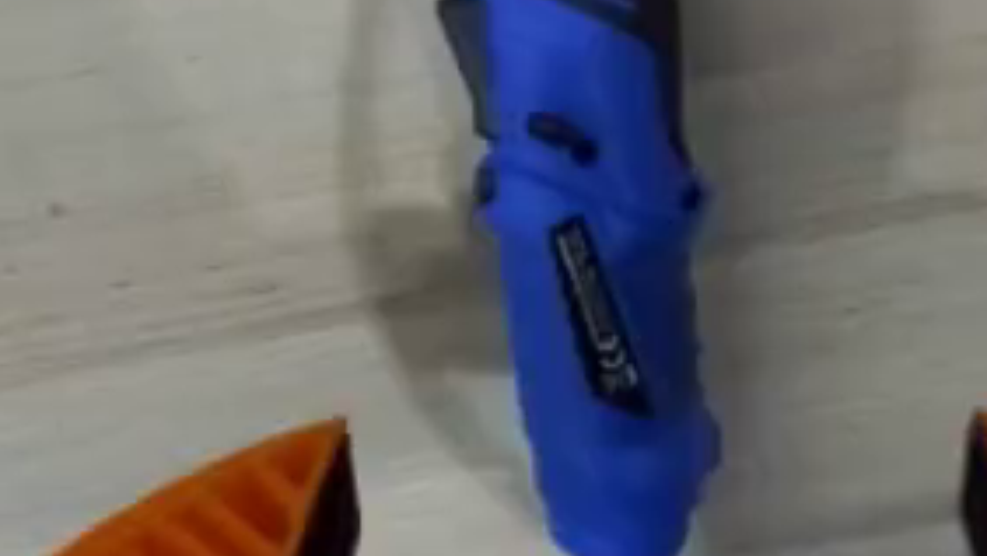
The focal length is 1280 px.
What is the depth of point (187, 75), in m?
0.322
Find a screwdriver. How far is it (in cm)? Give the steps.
Pixel: (561, 19)
Edges: (479, 219), (704, 185)
Size in pixels = sqrt((704 - 479)^2 + (219 - 185)^2) = 228 px
Actual size ≈ 5.4 cm
Depth = focal length * actual size / size in pixels = 1280 * 5.4 / 228 = 30.3 cm
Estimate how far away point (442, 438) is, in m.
0.352
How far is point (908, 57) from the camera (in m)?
0.328
